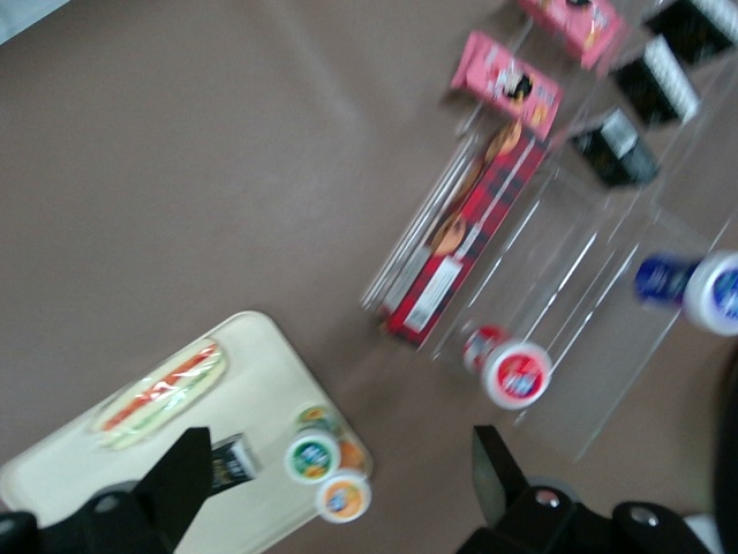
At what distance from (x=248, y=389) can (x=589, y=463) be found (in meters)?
0.455

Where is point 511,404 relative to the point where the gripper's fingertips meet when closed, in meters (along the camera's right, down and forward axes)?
(0.129, 0.057, 0.229)

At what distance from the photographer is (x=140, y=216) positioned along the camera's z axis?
1.661ft

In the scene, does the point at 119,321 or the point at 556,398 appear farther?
the point at 556,398

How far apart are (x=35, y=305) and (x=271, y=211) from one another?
29.3 centimetres

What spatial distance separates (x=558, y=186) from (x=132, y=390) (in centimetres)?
56.4

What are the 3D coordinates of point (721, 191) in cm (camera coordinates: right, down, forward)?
(43.9, -11.0, 55.6)

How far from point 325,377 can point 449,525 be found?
0.852ft

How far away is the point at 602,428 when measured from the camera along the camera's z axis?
1.908ft

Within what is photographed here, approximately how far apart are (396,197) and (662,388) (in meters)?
0.432

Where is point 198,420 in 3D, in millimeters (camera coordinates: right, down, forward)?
(-213, 174, 537)

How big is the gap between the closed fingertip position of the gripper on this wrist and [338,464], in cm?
34.8

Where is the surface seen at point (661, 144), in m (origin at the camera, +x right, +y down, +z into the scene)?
(0.354, -0.164, 0.543)

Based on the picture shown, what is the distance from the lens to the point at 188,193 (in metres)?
0.507

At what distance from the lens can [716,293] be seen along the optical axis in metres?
0.321

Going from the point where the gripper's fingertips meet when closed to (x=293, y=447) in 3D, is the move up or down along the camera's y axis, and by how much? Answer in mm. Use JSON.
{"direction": "down", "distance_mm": 124}

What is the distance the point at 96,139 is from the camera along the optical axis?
493 mm

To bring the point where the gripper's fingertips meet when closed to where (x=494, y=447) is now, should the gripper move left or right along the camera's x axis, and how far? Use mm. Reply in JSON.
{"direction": "right", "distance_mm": 42}

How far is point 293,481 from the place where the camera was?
55.4 cm

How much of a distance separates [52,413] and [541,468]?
612 millimetres

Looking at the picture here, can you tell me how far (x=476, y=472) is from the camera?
12.9 centimetres

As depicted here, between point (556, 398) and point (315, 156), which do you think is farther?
point (556, 398)

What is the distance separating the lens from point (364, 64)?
0.505 metres

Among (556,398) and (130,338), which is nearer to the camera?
(130,338)

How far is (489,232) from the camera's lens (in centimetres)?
42.6
